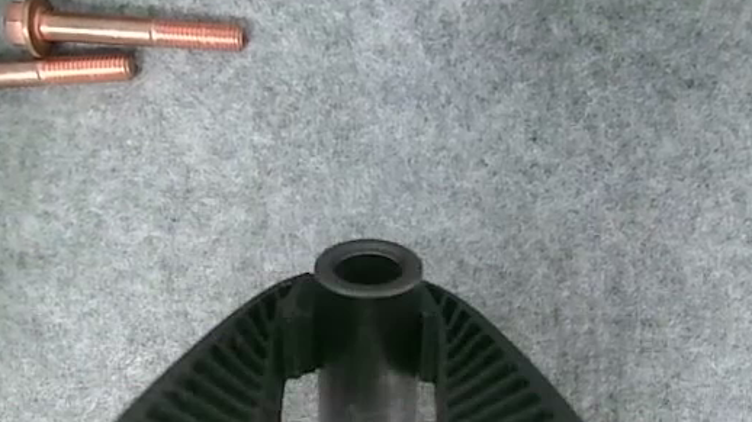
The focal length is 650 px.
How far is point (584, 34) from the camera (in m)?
0.228
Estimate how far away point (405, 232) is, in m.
0.240
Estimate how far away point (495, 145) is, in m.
0.235
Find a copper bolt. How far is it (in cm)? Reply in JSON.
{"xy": [34, 23], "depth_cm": 21.2}
